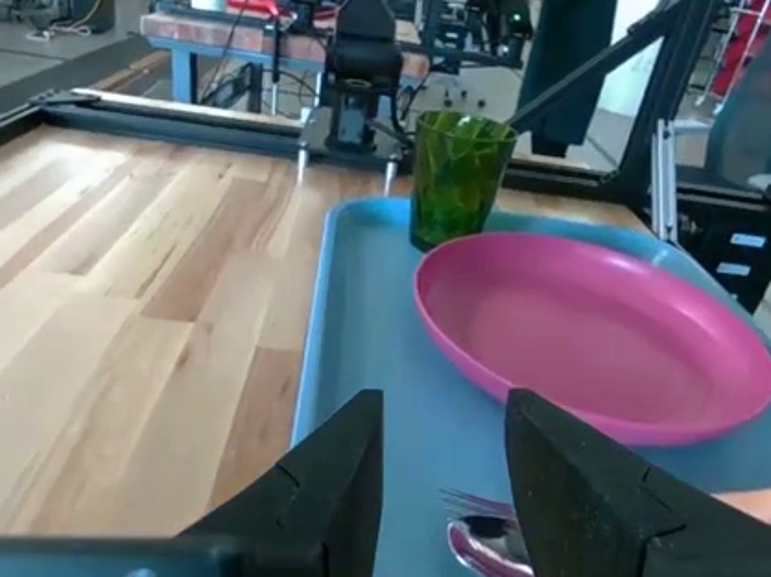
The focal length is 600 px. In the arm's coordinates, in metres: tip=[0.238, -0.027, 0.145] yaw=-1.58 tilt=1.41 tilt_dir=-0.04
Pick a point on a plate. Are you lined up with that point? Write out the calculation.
Plate: at (596, 332)
Going straight down, the gripper lands: below the image
Gap right in the image ~ 0.165 m
Gap up in the image ~ 0.308 m
Image right, in the arm's axes = (cos(yaw), sin(yaw)) = (cos(-1.58), sin(-1.58)) = (-0.009, -1.000)
Image up, in the arm's axes = (-sin(yaw), cos(yaw)) = (1.000, -0.009)
Move = gap right * image right + gap up * image up = 0.165 * (-0.009, -1.000) + 0.308 * (1.000, -0.009) = (0.307, -0.168) m
New position = tip + move = (0.238, -0.027) + (0.307, -0.168) = (0.545, -0.195) m
Length of the move = sqrt(0.307**2 + (-0.168)**2) = 0.350 m
Lined up (within 0.02 m)? 0.350 >= 0.02, so no
